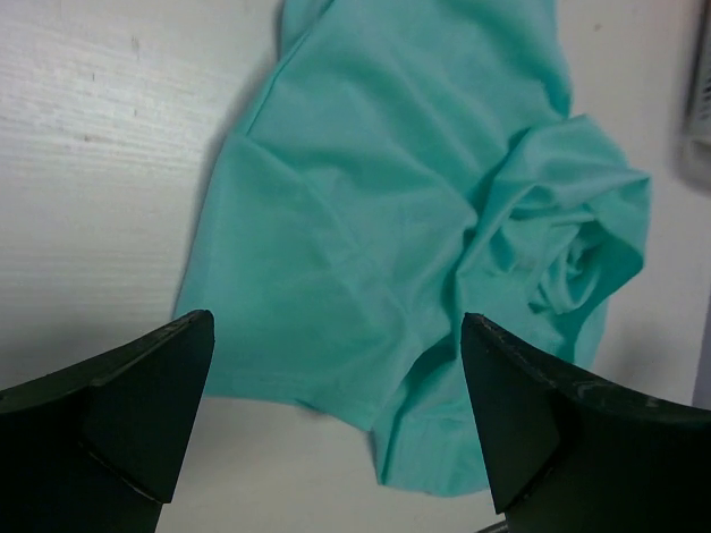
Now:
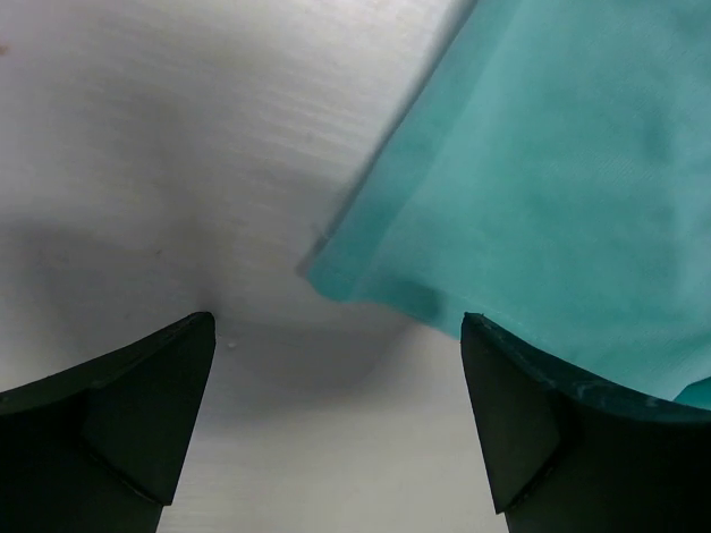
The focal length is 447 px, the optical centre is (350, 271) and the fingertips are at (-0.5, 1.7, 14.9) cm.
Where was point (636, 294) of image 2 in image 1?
[351, 334]
